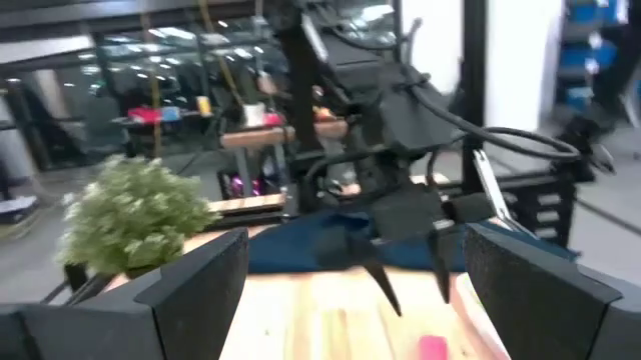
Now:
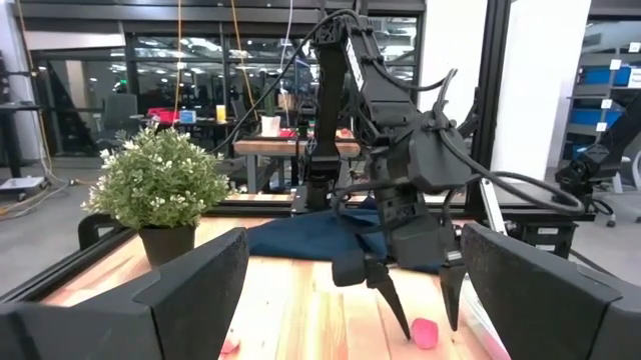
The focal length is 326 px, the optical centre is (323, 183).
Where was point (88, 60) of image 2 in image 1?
[59, 67]
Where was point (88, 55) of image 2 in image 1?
[57, 61]
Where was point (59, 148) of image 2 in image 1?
[47, 162]
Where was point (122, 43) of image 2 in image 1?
[90, 44]
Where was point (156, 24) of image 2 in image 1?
[122, 19]
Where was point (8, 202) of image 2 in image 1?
[6, 225]
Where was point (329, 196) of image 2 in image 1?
[320, 194]
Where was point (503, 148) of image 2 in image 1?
[495, 101]
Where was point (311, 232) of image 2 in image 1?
[306, 239]
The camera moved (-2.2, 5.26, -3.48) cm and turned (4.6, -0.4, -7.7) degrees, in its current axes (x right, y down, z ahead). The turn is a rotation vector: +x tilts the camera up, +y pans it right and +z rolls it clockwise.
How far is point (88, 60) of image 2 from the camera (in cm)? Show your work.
Same point in image 1: (59, 67)
Lens distortion: small
Corrected for the turn = (59, 67) rotated by (-4.6, 0.4, 7.7) degrees = (86, 64)
Parallax in y = 64 - 60 = 4 px, too small to triangulate
Depth ~ 428.8 cm
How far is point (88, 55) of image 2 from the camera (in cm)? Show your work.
Same point in image 1: (57, 61)
Lens distortion: small
Corrected for the turn = (57, 61) rotated by (-4.6, 0.4, 7.7) degrees = (85, 58)
Parallax in x = 85 - 88 = -3 px, too small to triangulate
Depth ~ 427.2 cm
